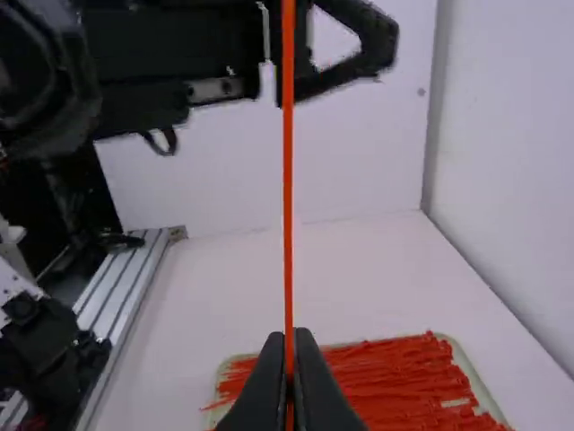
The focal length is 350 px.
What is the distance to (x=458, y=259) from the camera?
0.740 meters

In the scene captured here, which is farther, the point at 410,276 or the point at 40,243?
the point at 40,243

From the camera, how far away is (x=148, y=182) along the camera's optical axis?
842 mm

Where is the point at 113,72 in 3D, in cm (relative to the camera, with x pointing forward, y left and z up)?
(14.0, 7.0, 5.9)

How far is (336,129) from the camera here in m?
0.817

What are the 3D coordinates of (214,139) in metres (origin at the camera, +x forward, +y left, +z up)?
(0.805, 0.168, 0.183)

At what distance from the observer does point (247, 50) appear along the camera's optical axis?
174 millimetres

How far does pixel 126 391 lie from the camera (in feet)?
1.722

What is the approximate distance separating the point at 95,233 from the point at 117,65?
223.9 cm

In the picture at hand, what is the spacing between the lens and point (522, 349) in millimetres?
533

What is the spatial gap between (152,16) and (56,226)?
7.672 feet

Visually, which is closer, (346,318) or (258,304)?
(346,318)

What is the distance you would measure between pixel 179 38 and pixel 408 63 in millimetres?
736

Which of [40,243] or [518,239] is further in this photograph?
[40,243]

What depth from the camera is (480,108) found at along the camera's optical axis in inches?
26.68

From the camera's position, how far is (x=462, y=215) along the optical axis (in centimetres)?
77.9

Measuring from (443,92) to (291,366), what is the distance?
0.872 metres
